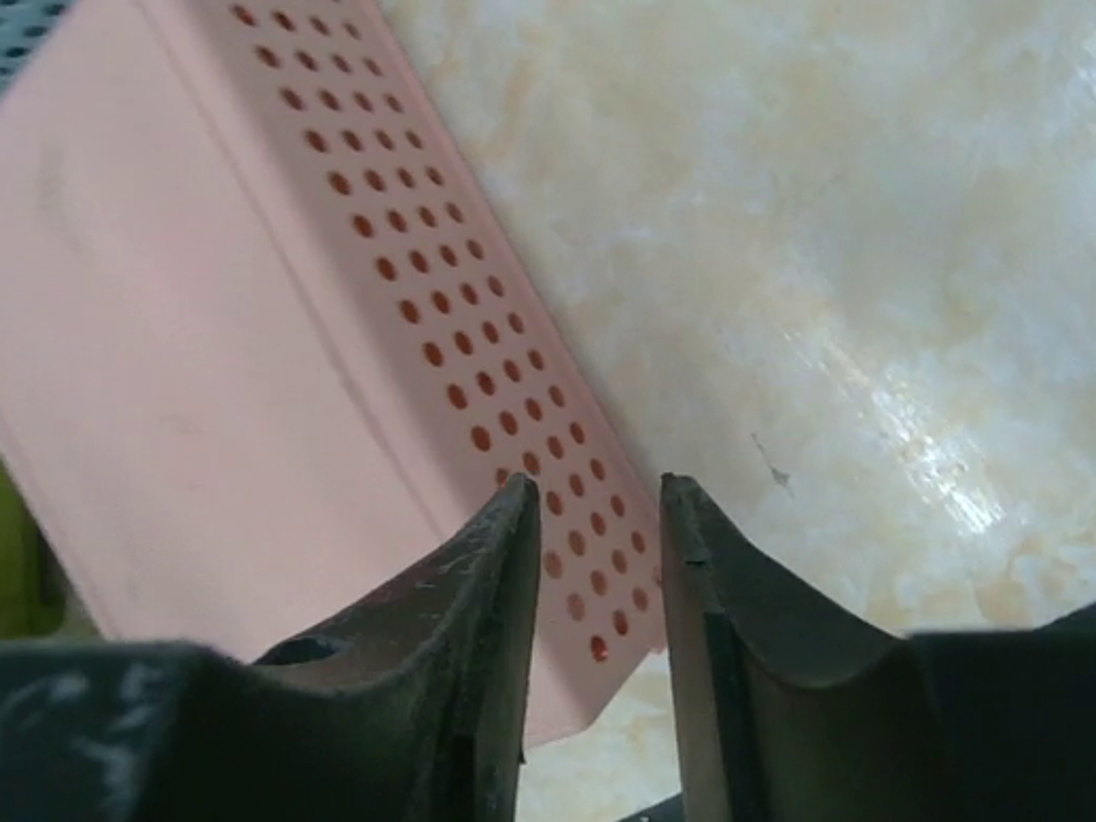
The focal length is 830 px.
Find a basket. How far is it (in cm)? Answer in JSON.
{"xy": [255, 348], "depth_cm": 25.0}
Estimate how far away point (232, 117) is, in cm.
23.5
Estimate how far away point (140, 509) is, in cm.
29.0
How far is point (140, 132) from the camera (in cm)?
24.8
